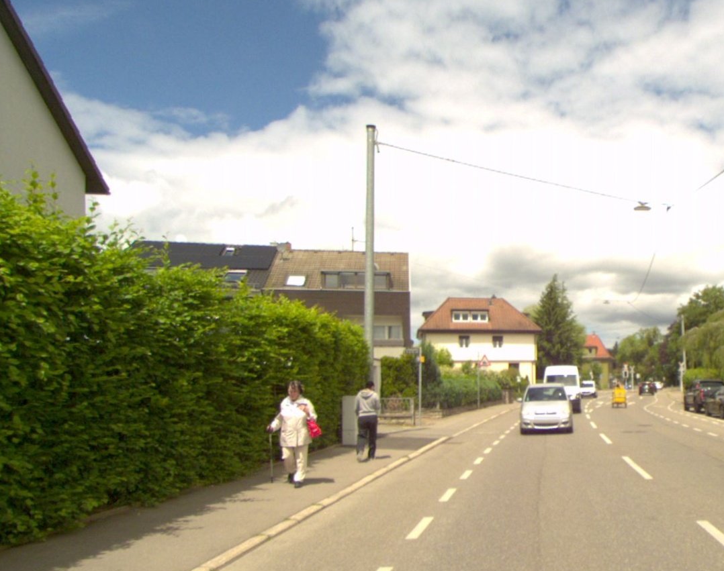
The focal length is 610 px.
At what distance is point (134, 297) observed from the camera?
29.5ft

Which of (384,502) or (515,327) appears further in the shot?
(515,327)

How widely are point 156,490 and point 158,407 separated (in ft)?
3.50

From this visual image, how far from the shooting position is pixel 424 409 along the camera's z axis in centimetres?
2749

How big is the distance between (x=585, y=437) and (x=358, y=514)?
10.8m

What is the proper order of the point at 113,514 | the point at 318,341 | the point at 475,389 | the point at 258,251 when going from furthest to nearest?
1. the point at 258,251
2. the point at 475,389
3. the point at 318,341
4. the point at 113,514

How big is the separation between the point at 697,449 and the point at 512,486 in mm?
6019

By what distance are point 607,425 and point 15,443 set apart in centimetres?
1920

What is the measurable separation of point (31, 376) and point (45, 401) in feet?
0.81

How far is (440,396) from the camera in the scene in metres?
27.6

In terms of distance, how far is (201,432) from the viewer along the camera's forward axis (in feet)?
30.5

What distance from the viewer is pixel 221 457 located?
10094 millimetres

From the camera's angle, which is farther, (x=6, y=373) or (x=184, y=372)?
(x=184, y=372)

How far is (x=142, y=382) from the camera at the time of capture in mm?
8083

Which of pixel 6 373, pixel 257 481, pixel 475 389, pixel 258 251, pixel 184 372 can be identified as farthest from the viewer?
pixel 258 251

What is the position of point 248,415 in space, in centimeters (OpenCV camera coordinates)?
(-174, 223, 1108)

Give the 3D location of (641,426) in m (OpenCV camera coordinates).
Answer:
(9.83, 4.82, 19.54)

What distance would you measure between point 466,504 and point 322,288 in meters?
29.7

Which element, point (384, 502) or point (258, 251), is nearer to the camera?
point (384, 502)

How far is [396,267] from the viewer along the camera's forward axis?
4028 cm

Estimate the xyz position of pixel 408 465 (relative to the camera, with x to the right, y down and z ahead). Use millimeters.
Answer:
(1007, 3755, 12689)

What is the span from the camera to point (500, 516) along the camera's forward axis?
7.20m

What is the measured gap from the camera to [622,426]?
19777 millimetres
